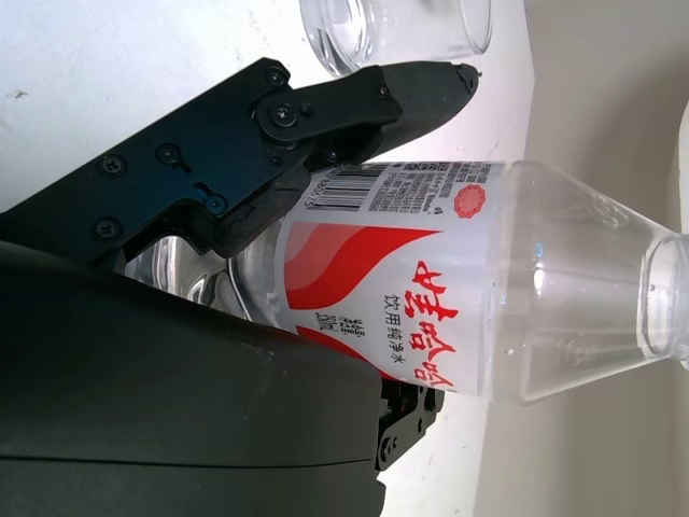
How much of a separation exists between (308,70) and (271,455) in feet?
0.668

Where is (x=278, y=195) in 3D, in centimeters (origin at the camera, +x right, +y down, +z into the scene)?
(-1.5, -1.3, 8.4)

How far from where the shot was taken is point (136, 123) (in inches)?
5.59

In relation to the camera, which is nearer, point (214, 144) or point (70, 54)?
point (214, 144)

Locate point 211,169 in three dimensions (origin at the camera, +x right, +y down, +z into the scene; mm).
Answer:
(-26, -16, 76)

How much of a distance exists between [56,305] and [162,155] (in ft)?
0.114

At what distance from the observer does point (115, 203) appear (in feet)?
0.225

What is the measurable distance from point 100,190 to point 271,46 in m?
0.157

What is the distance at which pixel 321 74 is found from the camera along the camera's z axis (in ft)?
0.768

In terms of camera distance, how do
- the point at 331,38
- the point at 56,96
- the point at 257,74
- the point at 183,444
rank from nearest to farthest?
the point at 183,444
the point at 257,74
the point at 56,96
the point at 331,38

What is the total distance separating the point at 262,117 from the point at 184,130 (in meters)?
0.014

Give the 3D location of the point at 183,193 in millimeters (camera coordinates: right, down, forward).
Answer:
(-30, -12, 73)

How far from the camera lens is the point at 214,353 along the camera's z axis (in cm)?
6.1

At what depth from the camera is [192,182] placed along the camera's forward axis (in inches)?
2.92

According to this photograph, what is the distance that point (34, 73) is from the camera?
0.383ft

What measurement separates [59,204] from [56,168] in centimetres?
7.2

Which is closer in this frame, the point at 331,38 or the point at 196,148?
the point at 196,148

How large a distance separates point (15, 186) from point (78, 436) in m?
0.099

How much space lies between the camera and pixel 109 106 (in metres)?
0.134

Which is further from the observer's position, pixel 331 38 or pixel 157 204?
pixel 331 38

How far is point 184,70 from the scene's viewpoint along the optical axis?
0.516ft

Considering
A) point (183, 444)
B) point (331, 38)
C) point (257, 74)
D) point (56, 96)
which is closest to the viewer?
point (183, 444)

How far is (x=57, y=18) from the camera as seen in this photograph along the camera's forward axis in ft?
0.396
